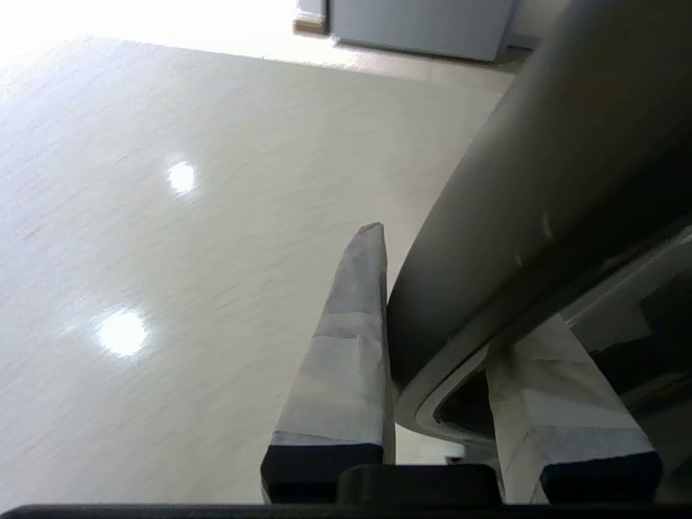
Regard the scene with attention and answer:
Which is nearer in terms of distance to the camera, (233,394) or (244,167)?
(233,394)

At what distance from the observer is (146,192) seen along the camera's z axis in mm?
402

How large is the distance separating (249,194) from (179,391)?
168mm

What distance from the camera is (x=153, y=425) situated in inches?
12.46

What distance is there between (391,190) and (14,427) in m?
0.318

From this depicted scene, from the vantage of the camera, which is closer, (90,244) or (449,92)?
(90,244)

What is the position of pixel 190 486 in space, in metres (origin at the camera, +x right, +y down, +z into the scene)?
(-0.098, 0.144, 0.301)

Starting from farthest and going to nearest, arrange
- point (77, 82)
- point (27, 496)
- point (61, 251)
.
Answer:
point (77, 82)
point (61, 251)
point (27, 496)

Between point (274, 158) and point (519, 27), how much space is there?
4.425 feet

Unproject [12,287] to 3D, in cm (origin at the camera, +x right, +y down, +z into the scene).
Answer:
(-24.3, 2.1, 35.8)

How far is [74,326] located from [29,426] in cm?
6.9

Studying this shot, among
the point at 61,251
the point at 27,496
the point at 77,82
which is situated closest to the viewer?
the point at 27,496

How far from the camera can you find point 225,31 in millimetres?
1577

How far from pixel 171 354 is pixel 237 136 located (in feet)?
0.668

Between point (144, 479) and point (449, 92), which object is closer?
point (144, 479)

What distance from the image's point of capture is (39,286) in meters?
0.359

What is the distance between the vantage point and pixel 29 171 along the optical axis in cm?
40.7

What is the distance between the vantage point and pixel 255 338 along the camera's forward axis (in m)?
0.347

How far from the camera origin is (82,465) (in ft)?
0.998

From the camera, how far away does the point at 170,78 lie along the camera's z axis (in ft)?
1.532

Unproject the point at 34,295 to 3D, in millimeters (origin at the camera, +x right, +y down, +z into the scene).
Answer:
(-226, 26, 356)

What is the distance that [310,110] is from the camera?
1.489 ft

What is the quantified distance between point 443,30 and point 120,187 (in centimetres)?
124.1
